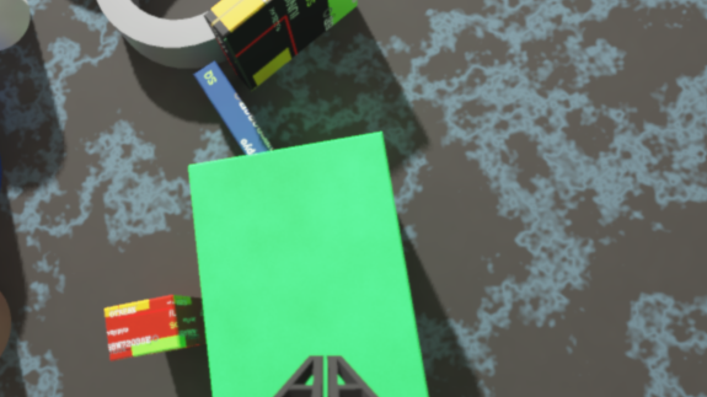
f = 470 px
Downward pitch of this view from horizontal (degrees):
76 degrees
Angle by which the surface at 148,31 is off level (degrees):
0 degrees
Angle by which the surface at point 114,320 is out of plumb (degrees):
90 degrees
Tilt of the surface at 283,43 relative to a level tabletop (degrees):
90 degrees
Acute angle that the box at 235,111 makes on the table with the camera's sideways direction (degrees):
56 degrees
